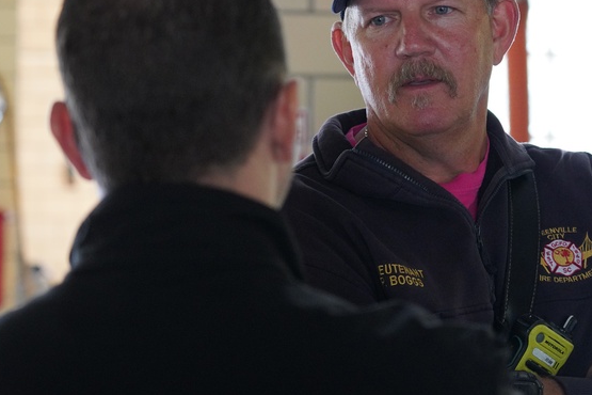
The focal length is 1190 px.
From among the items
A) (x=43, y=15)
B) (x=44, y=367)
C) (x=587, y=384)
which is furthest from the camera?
(x=43, y=15)

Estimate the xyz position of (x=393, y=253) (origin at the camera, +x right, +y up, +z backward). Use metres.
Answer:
(0.14, -0.08, -1.70)

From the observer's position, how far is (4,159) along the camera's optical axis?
5.21 metres

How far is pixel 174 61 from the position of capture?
97 centimetres

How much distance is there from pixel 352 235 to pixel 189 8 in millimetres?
777

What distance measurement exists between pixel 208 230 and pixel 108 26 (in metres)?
0.19

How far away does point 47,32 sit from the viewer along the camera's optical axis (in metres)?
7.54

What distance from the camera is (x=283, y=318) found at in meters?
0.93

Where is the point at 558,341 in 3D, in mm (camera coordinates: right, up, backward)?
(375, -205, -1699)

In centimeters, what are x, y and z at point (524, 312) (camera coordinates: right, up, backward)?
(33, -17, -172)

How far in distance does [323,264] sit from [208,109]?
0.71 meters

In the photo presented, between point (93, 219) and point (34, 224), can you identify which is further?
point (34, 224)

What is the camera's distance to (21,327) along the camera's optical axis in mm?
925

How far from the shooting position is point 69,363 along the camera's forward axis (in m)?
0.91

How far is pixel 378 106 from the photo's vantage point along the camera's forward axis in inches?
74.0

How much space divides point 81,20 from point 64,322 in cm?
26

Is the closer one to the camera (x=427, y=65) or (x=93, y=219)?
(x=93, y=219)

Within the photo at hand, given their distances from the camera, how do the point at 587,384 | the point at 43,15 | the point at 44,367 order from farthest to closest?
the point at 43,15
the point at 587,384
the point at 44,367

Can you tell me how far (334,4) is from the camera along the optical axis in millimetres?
1924

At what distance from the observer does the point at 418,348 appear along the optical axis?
96cm

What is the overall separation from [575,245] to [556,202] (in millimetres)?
78

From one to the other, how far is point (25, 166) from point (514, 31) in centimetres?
591

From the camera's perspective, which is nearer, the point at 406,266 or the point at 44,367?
the point at 44,367
